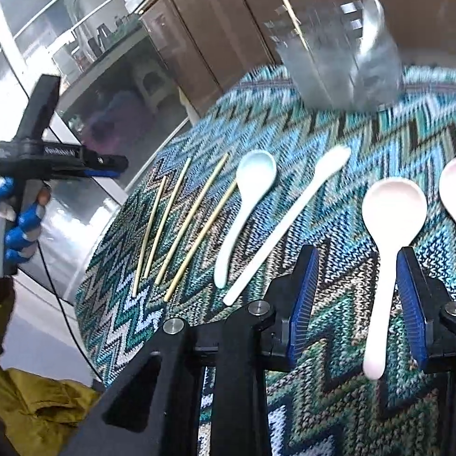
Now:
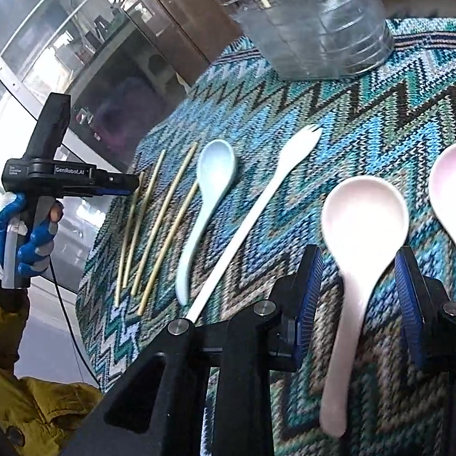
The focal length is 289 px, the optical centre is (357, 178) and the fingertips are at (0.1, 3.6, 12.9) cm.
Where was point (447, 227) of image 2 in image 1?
[452, 215]
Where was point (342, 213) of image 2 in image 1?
[378, 205]
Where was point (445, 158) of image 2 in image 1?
[449, 169]
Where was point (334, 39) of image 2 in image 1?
[363, 80]
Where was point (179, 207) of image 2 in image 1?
[213, 206]
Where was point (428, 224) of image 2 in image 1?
[437, 215]
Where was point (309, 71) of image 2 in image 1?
[335, 104]
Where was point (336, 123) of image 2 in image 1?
[362, 145]
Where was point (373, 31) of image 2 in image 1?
[392, 77]
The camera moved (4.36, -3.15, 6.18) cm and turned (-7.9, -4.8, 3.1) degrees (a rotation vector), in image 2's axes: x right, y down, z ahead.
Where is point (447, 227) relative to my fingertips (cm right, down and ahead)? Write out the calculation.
Same point in image 1: (452, 215)
Lens distortion: small
With the camera's turn undone = (452, 215) rotated by (7.9, 4.8, -3.1) degrees = (480, 170)
Parallax in y = 170 − 227 = -57 px
Pixels from centre = 170 − 178 = -8 px
Depth = (focal length × move down − pixels from centre × move ahead) ÷ parallax = (289 × (-3.15) − (-8) × 6.18) ÷ (-57) = (-910.35 − (-49.44)) ÷ (-57) = -860.91 ÷ (-57) = 15.1 cm
Right of the camera ≈ 4.9 cm
Down from the camera ≈ 2.7 cm
From the fingertips = (right, down, depth) − fingertips = (4.9, 2.7, 15.1) − (0.1, 3.6, 12.9) = (4.8, -0.9, 2.2) cm
Between the fingers? no
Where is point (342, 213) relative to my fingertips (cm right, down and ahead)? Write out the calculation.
Same point in image 1: (378, 205)
Lens distortion: small
With the camera's turn undone = (378, 205) rotated by (7.9, 4.8, -3.1) degrees = (403, 163)
Parallax in x = 403 − 342 = 61 px
Pixels from centre = 403 − 357 = 46 px
Depth = (focal length × move right − pixels from centre × move ahead) ÷ parallax = (289 × 4.36 − 46 × 6.18) ÷ 61 = (1260.04 − 284.28) ÷ 61 = 975.76 ÷ 61 = 16.0 cm
Right of the camera = (x − centre x) × depth ÷ focal length = (342 − 357) × 16.0 ÷ 289 = -0.8 cm
Down from the camera = (y − centre y) × depth ÷ focal length = (213 − 178) × 16.0 ÷ 289 = 1.9 cm
From the fingertips = (right, down, depth) − fingertips = (-0.8, 1.9, 16.0) − (0.1, 3.6, 12.9) = (-0.9, -1.7, 3.1) cm
Between the fingers? no
